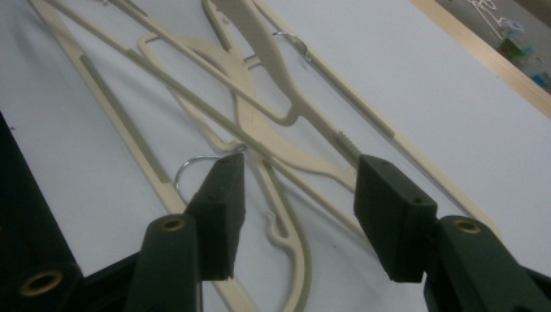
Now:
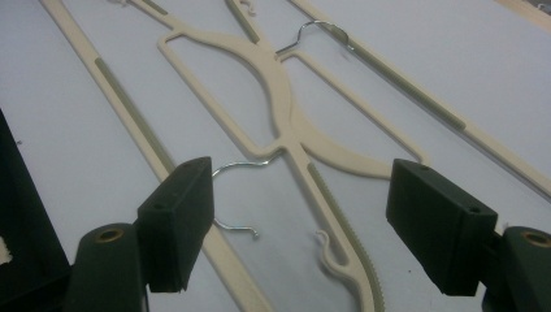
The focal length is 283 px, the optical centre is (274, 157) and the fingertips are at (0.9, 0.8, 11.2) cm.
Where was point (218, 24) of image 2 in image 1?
[195, 29]
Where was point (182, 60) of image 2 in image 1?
[160, 61]
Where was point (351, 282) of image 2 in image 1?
[290, 250]
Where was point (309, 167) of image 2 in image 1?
[265, 161]
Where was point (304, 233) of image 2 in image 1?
[257, 213]
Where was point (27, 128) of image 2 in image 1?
[20, 115]
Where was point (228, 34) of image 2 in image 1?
[202, 40]
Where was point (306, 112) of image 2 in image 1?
[266, 115]
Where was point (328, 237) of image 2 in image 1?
[274, 216]
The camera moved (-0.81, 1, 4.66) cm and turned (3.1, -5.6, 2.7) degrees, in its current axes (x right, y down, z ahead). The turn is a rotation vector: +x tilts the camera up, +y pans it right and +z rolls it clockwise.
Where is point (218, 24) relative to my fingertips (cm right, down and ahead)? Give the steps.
In image 1: (195, 29)
Lens distortion: small
Corrected for the turn = (195, 29) rotated by (-3.1, 5.6, -2.7) degrees = (220, 53)
Shift in y = 53 − 24 = 29 px
Pixels from centre = 53 − 157 = -104 px
Depth = (focal length × move down − pixels from centre × move ahead) ÷ shift = (283 × 1 − (-104) × 4.66) ÷ 29 = (283 − (-484.64)) ÷ 29 = 767.64 ÷ 29 = 26.5 cm
Right of the camera = (x − centre x) × depth ÷ focal length = (218 − 274) × 26.5 ÷ 283 = -5.2 cm
Down from the camera = (y − centre y) × depth ÷ focal length = (24 − 157) × 26.5 ÷ 283 = -12.5 cm
Offset = (right, down, depth) − fingertips = (-5.2, -12.5, 26.5) − (0.9, 0.8, 11.2) = (-6.1, -13.3, 15.3) cm
Would the fingertips close on that exact spot? no
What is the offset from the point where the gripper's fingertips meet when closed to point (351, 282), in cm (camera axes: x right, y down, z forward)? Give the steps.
In image 1: (290, 250)
Lens distortion: small
Corrected for the turn = (290, 250) rotated by (-3.1, 5.6, -2.7) degrees = (323, 267)
Shift in x = 323 − 351 = -28 px
Pixels from centre = 323 − 274 = 49 px
Depth = (focal length × move right − pixels from centre × move ahead) ÷ shift = (283 × (-0.81) − 49 × 4.66) ÷ (-28) = (-229.23 − 228.34) ÷ (-28) = -457.57 ÷ (-28) = 16.3 cm
Right of the camera = (x − centre x) × depth ÷ focal length = (351 − 274) × 16.3 ÷ 283 = 4.4 cm
Down from the camera = (y − centre y) × depth ÷ focal length = (282 − 157) × 16.3 ÷ 283 = 7.2 cm
Offset = (right, down, depth) − fingertips = (4.4, 7.2, 16.3) − (0.9, 0.8, 11.2) = (3.5, 6.4, 5.1) cm
Would the fingertips close on that exact spot? no
